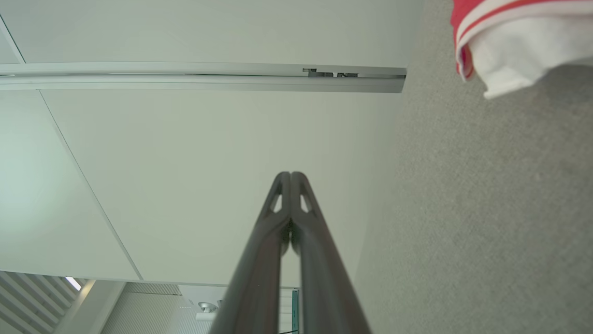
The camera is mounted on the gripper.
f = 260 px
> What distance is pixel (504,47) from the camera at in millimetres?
109mm
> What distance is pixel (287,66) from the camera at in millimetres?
638mm
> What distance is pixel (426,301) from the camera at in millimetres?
264mm
